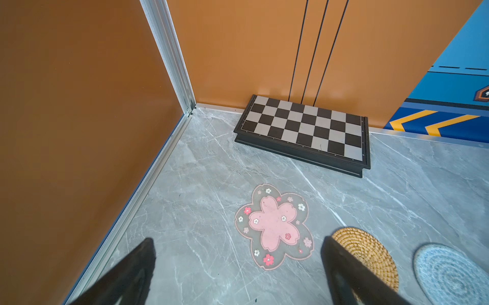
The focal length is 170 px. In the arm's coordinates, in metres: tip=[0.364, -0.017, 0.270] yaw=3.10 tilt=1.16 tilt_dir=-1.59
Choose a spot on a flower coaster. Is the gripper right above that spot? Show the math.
Flower coaster: at (269, 220)
Spot straight below the gripper: (244, 283)
Offset right in the picture ≈ 0.051 m
Offset up in the picture ≈ 0.097 m
Picture right, in the arm's axes = (cos(yaw), sin(yaw)) = (cos(3.10), sin(3.10)) = (-0.999, 0.042)
Picture up, in the arm's axes = (-sin(yaw), cos(yaw)) = (-0.042, -0.999)
Move = offset right × picture right + offset up × picture up = 0.051 × (-0.999, 0.042) + 0.097 × (-0.042, -0.999) = (-0.055, -0.095) m
Target = tip + move = (0.364, -0.017) + (-0.055, -0.095) = (0.309, -0.112) m
Length of the move = √((-0.055)² + (-0.095)²) = 0.110 m
Lined up (within 0.02 m)? 0.110 ≥ 0.02, so no
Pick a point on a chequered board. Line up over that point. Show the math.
Chequered board: at (318, 128)
Spot straight below the gripper: (244, 283)
Offset right in the picture ≈ 0.194 m
Offset up in the picture ≈ 0.296 m
Picture right, in the arm's axes = (cos(yaw), sin(yaw)) = (cos(3.10), sin(3.10)) = (-0.999, 0.042)
Picture up, in the arm's axes = (-sin(yaw), cos(yaw)) = (-0.042, -0.999)
Move = offset right × picture right + offset up × picture up = 0.194 × (-0.999, 0.042) + 0.296 × (-0.042, -0.999) = (-0.206, -0.288) m
Target = tip + move = (0.364, -0.017) + (-0.206, -0.288) = (0.158, -0.305) m
Length of the move = √((-0.206)² + (-0.288)²) = 0.354 m
Lined up to begin with (within 0.02 m)? 0.354 ≥ 0.02, so no
